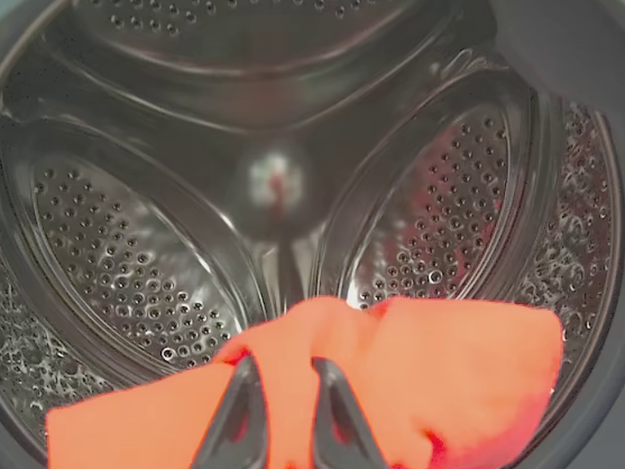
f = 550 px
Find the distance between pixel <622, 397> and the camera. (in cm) 21.0
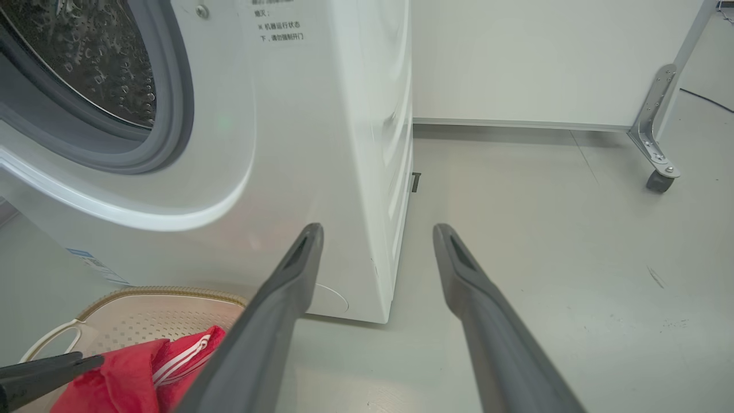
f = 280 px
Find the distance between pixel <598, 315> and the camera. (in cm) 43.1
